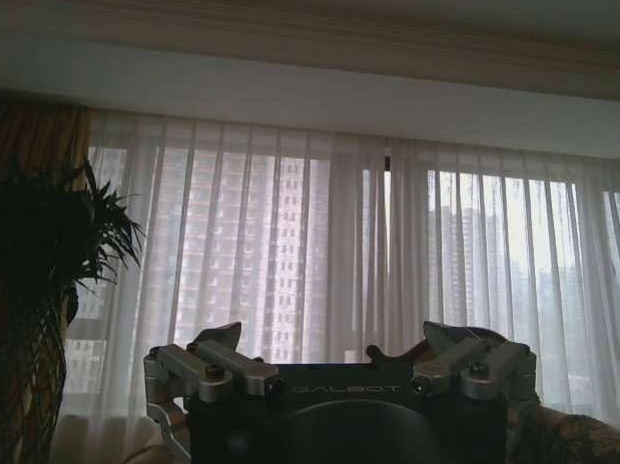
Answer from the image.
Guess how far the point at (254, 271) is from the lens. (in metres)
Its depth is about 2.419 m.
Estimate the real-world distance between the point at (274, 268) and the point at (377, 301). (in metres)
About 0.675 m.
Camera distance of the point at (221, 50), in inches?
69.2 in, roughly.
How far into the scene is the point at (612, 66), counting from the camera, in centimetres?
Roughly 196.4 cm.
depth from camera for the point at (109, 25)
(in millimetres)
That's 1715 mm.
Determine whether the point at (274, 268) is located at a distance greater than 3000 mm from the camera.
Nope.
